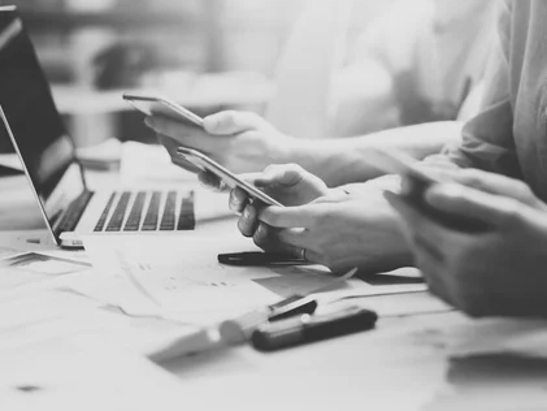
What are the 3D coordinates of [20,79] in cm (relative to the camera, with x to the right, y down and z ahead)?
(-38, -19, 125)

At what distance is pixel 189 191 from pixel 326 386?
32.2 inches

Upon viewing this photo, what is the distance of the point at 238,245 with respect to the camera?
3.59 ft

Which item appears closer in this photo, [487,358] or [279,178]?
[487,358]

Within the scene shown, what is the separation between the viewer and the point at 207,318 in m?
0.80

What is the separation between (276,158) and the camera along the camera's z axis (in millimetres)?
1394

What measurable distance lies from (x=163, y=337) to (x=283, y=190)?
16.6 inches

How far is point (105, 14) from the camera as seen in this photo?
3253 millimetres

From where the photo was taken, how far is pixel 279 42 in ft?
11.7

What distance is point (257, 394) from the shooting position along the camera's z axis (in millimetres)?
646

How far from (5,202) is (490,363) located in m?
0.96

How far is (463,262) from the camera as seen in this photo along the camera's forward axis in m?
0.63

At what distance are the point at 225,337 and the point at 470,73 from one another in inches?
55.3

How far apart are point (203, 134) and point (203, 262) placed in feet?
1.38

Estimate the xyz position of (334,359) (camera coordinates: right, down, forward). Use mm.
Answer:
(52, 130, 711)

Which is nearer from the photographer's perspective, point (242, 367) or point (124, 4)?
point (242, 367)

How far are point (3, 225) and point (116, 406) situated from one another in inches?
27.9

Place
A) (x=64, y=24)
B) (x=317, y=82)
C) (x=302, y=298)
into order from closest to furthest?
(x=302, y=298), (x=317, y=82), (x=64, y=24)

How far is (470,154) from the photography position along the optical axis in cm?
133

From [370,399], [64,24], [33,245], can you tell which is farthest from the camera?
[64,24]

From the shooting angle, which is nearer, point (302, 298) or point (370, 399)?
point (370, 399)

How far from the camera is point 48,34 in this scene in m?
3.26

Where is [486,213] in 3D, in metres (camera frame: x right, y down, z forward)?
(0.16, 0.01, 0.63)
